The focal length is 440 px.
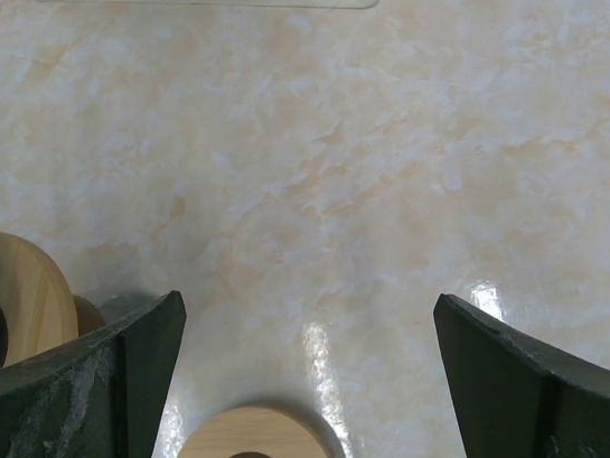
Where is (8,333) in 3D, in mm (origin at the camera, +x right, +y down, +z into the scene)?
(-145, 51, 215)

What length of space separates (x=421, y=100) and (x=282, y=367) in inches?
9.17

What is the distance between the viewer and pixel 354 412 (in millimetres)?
309

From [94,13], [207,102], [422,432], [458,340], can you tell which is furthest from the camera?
[94,13]

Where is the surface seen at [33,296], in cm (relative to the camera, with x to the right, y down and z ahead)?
(-13.4, 3.3, 21.7)

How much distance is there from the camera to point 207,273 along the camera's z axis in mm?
353

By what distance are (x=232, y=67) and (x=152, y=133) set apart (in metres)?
0.090

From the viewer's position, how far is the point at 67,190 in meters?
0.396

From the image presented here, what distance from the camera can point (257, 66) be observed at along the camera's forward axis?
1.250ft

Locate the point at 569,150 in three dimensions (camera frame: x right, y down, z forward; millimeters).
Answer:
(194, -57, 314)

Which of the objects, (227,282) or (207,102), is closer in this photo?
(227,282)

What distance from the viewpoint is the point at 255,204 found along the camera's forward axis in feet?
1.169

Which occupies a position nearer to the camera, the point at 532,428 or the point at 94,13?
the point at 532,428

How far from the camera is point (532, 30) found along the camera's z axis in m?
0.338

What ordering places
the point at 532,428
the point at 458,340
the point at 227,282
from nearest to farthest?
the point at 532,428, the point at 458,340, the point at 227,282

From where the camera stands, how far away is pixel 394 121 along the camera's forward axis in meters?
0.346

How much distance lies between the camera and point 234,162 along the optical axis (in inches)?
14.48

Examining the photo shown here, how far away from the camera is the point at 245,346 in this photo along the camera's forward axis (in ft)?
1.100

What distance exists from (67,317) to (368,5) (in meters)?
0.325

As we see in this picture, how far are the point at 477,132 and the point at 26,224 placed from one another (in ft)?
1.289

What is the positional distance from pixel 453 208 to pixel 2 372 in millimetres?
296

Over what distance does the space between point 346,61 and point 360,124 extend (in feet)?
0.191

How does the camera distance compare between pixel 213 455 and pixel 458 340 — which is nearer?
pixel 458 340
